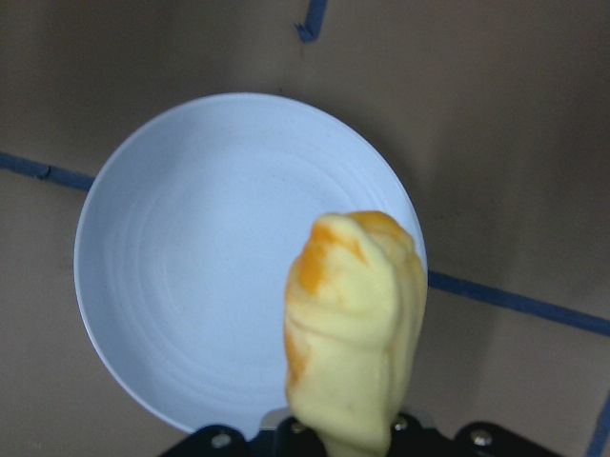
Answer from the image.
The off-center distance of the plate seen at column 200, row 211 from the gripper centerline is 7.7 cm left.
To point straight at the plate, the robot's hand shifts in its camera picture up.
